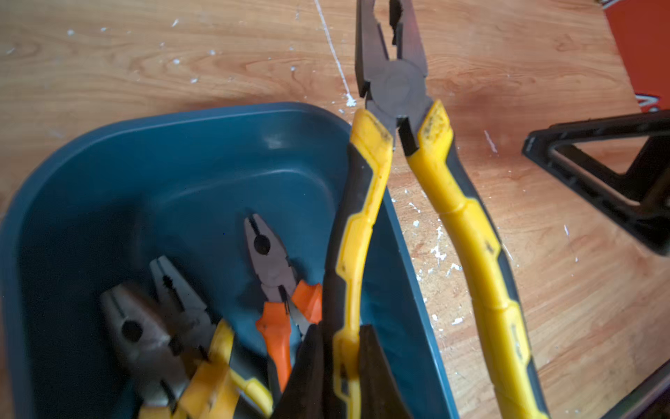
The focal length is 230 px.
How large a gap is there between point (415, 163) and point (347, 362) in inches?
2.43

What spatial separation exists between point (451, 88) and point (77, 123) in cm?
32.8

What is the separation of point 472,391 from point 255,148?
260 millimetres

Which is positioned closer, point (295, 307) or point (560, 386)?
point (295, 307)

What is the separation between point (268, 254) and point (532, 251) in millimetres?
283

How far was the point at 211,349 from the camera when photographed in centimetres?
13.7

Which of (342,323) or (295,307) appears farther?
(295,307)

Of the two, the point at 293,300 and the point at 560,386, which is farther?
the point at 560,386

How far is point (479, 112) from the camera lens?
273 millimetres

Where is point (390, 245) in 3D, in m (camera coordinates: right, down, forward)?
(0.032, 0.024, 0.141)

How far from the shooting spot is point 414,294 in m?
0.133

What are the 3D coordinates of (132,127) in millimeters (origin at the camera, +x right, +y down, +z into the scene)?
(-92, -32, 104)

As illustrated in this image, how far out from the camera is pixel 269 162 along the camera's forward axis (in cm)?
17.8

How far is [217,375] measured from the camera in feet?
0.416

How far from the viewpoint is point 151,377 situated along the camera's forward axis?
0.378 feet

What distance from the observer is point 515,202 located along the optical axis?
266 mm

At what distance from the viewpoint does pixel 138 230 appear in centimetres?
14.7
